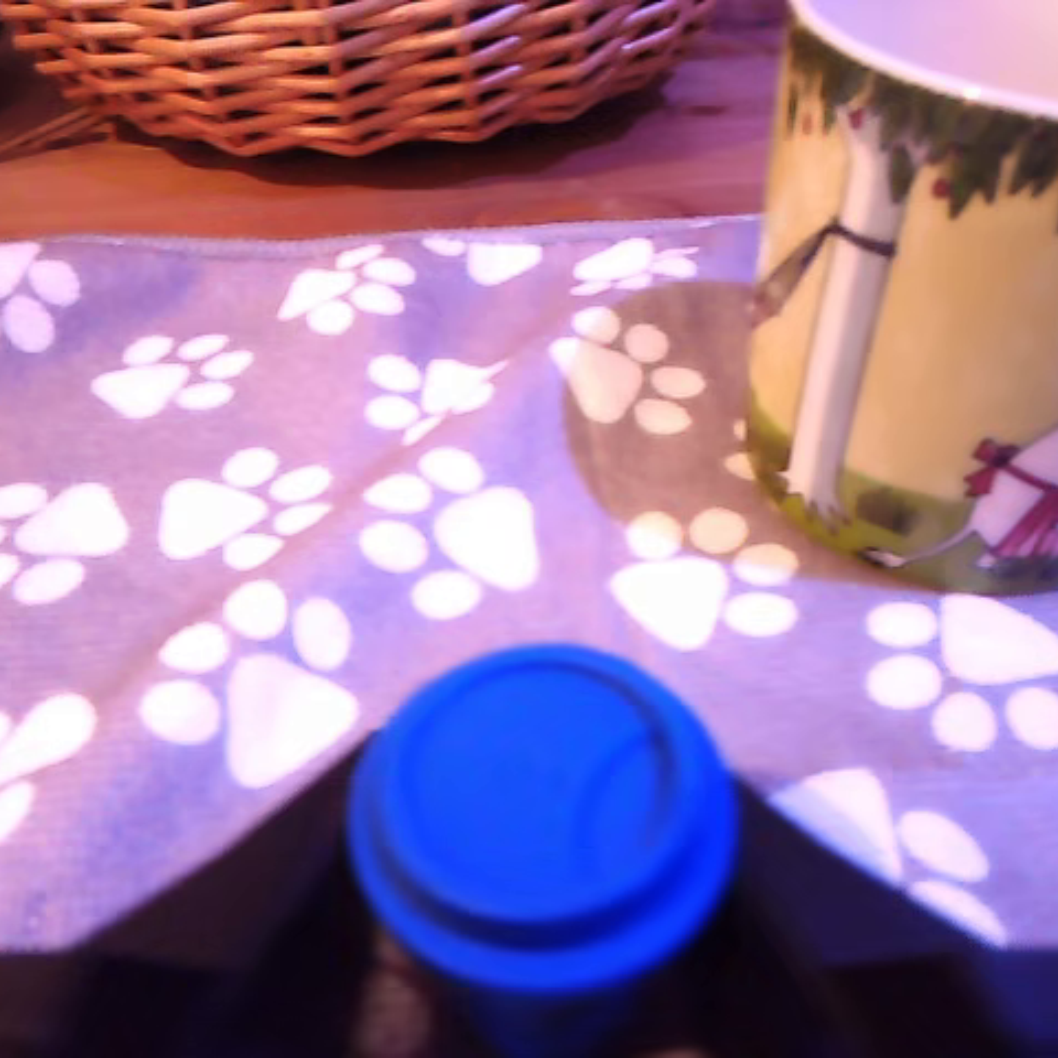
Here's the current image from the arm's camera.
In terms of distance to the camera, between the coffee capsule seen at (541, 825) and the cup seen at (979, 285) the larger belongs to the cup.
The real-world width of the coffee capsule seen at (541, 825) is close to 0.034 m.
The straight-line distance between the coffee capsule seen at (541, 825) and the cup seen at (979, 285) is 0.089 m.
